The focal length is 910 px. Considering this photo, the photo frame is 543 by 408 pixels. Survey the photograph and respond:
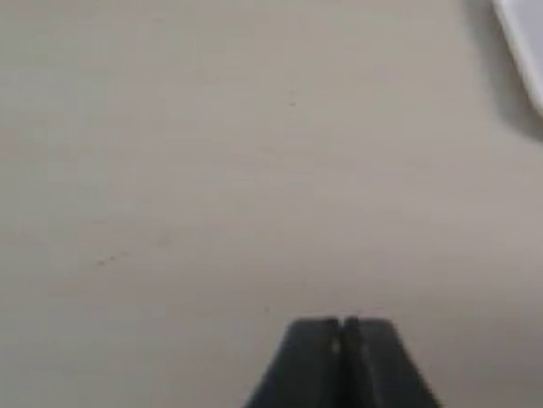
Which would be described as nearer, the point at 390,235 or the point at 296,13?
the point at 390,235

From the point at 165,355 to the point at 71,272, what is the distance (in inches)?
2.27

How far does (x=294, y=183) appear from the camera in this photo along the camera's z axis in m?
0.443

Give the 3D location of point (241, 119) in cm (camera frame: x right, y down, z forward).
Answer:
(-1.6, -4.5, 48.0)

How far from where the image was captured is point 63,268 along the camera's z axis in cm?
38.3

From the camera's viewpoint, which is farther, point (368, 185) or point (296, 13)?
point (296, 13)

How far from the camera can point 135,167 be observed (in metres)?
0.439

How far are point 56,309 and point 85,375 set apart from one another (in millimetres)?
35

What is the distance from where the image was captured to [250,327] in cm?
36.9

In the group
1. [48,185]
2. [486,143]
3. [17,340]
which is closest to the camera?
[17,340]

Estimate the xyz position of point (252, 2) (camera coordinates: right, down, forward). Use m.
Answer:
(-0.013, -0.131, 0.585)

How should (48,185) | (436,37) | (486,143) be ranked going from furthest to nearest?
1. (436,37)
2. (486,143)
3. (48,185)

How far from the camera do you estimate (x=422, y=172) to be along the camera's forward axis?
46.2 cm

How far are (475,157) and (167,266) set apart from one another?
184 mm

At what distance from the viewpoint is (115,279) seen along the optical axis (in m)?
0.382

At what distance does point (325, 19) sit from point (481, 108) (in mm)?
124

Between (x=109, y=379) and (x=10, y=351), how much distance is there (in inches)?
1.52

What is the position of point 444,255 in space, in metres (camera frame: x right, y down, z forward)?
(0.079, 0.024, 0.416)

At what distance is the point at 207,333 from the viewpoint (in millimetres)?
364

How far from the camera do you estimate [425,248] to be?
1.370 feet

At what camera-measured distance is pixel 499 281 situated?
0.407m

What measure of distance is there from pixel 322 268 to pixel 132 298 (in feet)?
0.271

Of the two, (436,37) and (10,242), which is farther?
(436,37)
